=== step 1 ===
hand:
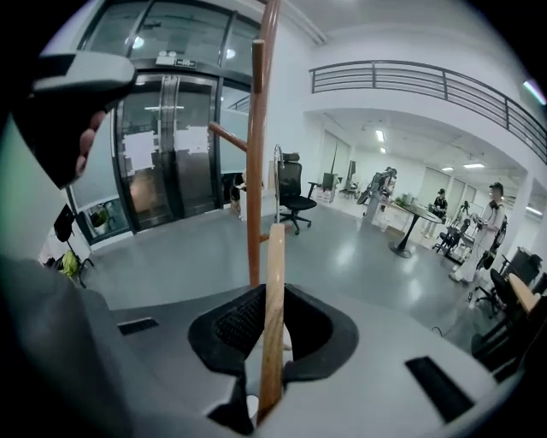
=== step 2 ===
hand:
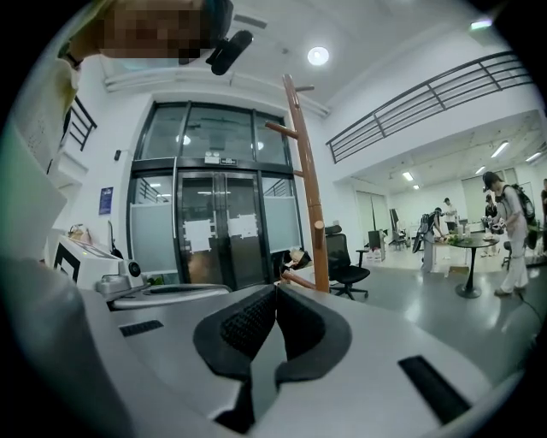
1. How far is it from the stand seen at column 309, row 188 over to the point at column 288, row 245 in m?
2.86 m
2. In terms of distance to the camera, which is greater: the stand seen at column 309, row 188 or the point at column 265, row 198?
Probably the point at column 265, row 198.
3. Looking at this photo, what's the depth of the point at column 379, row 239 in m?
The depth is 3.90 m.
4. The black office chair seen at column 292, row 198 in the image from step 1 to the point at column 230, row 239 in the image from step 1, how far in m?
Around 1.24 m, point to point.
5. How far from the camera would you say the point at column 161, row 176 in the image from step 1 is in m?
The point at column 161, row 176 in the image from step 1 sits about 1.66 m away.
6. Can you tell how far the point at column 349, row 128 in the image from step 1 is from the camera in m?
I'd estimate 4.19 m.
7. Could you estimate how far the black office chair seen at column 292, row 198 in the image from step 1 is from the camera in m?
It's roughly 2.22 m from the lens.
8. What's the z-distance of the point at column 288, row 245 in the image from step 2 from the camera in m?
It's roughly 3.06 m from the lens.
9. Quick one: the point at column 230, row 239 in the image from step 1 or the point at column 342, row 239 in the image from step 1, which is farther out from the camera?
I think the point at column 342, row 239 in the image from step 1.
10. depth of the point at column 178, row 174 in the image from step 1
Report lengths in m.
The depth is 1.85 m.
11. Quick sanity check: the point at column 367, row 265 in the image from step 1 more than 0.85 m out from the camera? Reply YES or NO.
YES
